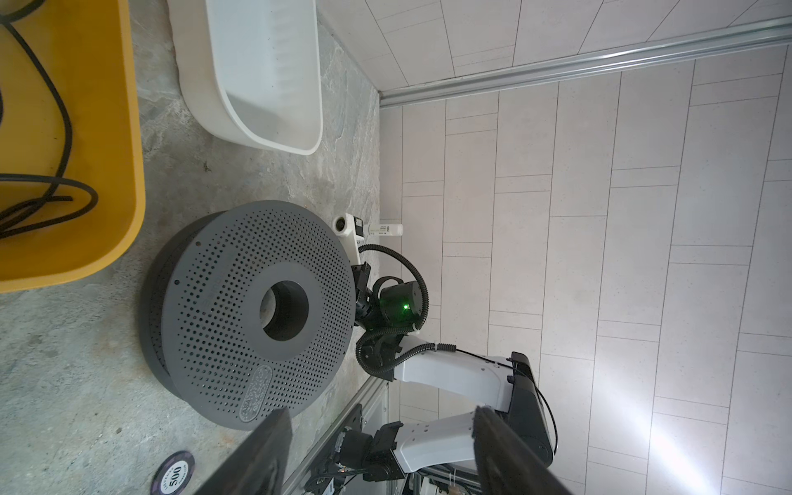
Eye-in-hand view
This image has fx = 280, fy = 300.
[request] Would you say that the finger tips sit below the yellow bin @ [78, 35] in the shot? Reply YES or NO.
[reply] YES
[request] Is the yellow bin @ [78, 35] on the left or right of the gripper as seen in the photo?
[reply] Left
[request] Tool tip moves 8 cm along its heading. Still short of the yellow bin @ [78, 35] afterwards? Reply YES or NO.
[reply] YES
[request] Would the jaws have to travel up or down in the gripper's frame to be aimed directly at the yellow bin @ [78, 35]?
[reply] Up
